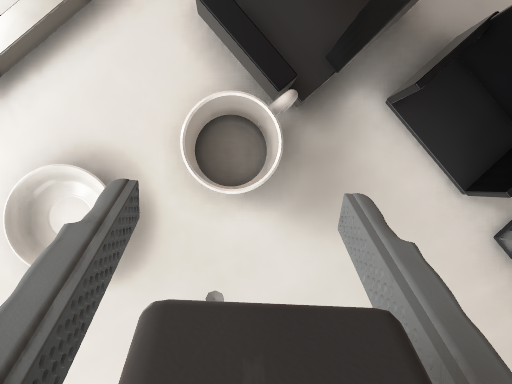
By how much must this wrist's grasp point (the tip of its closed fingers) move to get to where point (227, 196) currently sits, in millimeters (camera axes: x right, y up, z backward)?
(-26, 0, -291)

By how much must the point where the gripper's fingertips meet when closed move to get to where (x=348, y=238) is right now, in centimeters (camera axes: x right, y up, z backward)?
(4.0, -1.2, 1.2)

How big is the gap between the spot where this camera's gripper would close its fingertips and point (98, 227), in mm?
60

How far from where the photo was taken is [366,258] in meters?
0.135

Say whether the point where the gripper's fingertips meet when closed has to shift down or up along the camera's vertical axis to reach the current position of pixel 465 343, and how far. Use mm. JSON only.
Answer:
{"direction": "down", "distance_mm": 28}

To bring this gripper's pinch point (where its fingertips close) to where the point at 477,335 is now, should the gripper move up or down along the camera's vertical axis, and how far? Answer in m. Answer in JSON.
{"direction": "down", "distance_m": 0.027}

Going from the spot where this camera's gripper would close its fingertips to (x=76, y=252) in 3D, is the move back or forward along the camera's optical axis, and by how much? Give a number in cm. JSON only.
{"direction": "back", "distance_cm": 5.7}

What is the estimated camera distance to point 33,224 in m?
0.434

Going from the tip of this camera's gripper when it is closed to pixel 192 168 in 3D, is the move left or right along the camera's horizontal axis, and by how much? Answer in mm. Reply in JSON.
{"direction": "left", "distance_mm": 49}

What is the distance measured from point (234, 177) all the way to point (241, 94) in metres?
0.114

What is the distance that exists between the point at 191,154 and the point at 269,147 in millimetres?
81

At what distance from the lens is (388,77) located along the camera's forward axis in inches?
18.51

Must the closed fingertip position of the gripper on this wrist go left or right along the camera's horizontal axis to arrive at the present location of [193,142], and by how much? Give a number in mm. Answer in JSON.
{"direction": "left", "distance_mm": 59}

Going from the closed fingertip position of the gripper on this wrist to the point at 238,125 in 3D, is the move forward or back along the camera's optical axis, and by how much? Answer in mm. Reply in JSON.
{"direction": "forward", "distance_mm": 285}

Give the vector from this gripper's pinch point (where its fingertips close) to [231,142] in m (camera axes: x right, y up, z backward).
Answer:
(-0.021, 0.059, -0.284)

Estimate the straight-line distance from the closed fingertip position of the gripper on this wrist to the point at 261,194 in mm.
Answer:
294

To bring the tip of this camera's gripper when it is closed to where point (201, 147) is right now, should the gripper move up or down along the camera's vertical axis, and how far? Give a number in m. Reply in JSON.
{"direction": "up", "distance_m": 0.053}

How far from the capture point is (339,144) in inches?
18.41

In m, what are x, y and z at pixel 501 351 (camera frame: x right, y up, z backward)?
(0.285, -0.185, -0.486)

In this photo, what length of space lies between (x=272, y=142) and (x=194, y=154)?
8.9 cm
